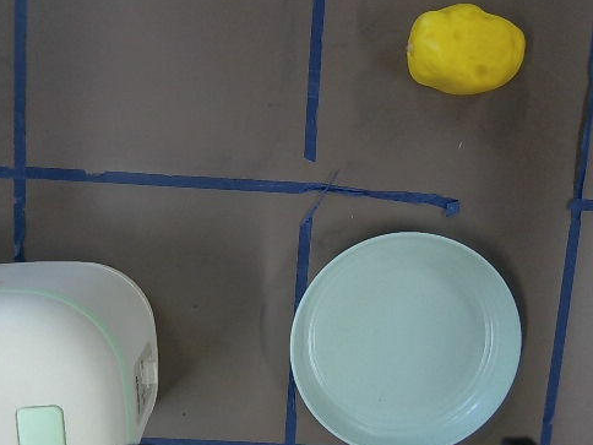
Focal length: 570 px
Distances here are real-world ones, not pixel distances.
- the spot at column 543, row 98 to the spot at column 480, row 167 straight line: 78 mm
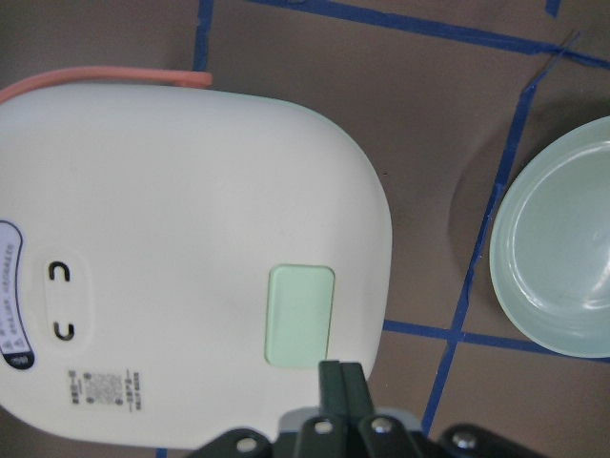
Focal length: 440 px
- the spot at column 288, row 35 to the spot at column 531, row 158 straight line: 208 mm
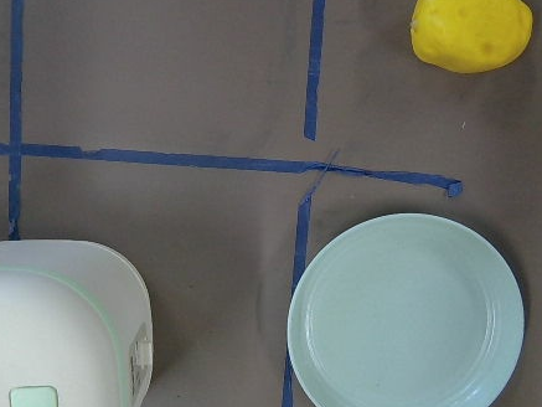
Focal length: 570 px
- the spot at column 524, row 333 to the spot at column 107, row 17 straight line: 446 mm
